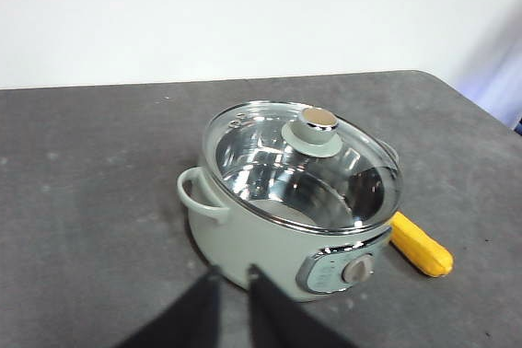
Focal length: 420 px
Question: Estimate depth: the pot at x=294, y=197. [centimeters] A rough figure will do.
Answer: It's about 60 centimeters away.

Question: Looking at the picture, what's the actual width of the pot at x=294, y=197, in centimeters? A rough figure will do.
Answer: 22 centimeters or so.

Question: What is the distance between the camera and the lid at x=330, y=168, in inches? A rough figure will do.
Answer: The depth is 22 inches.

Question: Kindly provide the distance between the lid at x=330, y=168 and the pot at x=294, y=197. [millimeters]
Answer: 70 millimeters

